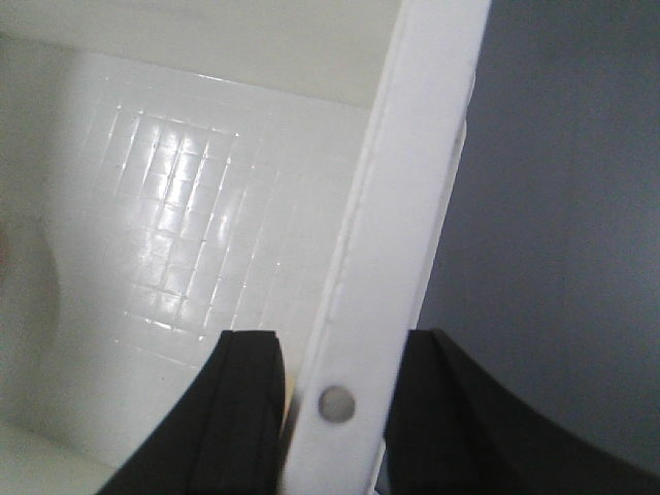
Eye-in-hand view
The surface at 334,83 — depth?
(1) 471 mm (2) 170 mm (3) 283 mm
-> 3
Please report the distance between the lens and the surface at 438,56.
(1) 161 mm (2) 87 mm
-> 2
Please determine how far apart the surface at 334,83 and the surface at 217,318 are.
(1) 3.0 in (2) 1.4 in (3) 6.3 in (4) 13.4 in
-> 3
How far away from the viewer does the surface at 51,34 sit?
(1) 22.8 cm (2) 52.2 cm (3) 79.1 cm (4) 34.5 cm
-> 4
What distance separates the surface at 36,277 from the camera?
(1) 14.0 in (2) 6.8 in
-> 1
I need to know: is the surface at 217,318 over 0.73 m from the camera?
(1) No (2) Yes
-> 1
